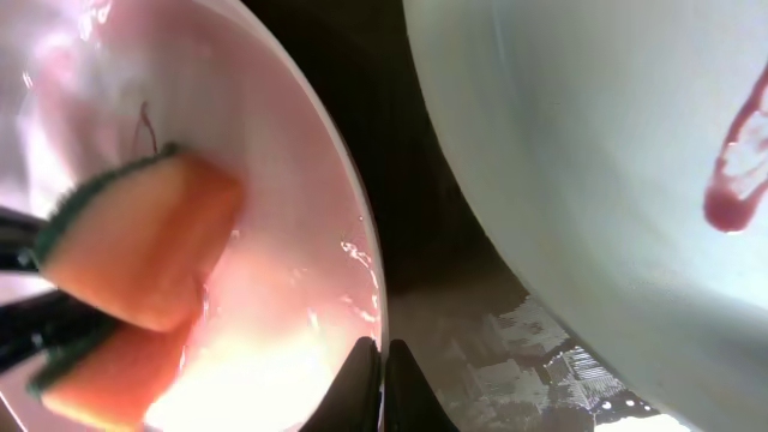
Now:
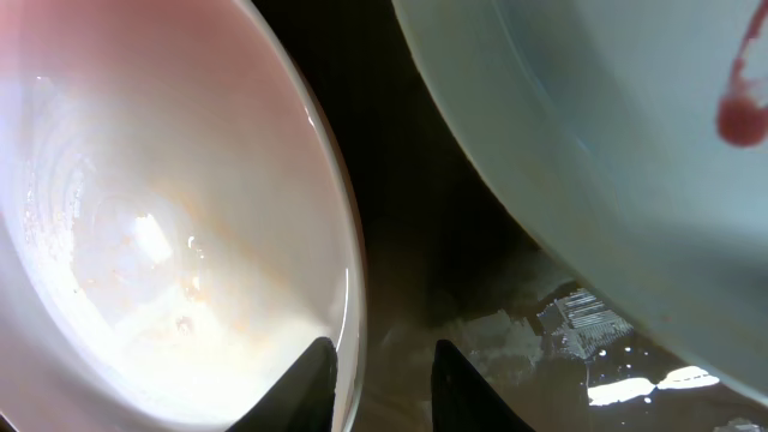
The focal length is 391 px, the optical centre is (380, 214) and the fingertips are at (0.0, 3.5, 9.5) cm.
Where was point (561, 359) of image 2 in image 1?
[566, 408]
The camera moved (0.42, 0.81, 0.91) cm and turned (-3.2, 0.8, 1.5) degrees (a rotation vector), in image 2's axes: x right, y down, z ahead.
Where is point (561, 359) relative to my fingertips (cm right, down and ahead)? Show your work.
In image 1: (566, 408)
Lens distortion: small
Corrected for the turn = (566, 408) rotated by (3.2, -0.8, -1.5) degrees = (559, 376)
Disparity in y = 376 - 359 = 17 px
Pixels from centre = 376 - 214 = 162 px
Depth = (focal length · move down - pixels from centre · move ahead) / disparity = (391 · 0.81 - 162 · 0.91) / 17 = (316.71 - 147.42) / 17 = 169.29 / 17 = 10.0 cm
Right of the camera = (x - centre x) · depth / focal length = (561 - 380) · 10.0 / 391 = 4.6 cm
Down from the camera = (y - centre y) · depth / focal length = (359 - 214) · 10.0 / 391 = 3.7 cm
From the fingertips = (right, down, depth) - fingertips = (4.6, 3.7, 10.0) - (0.0, 3.5, 9.5) = (4.6, 0.2, 0.5) cm
Between the fingers? maybe
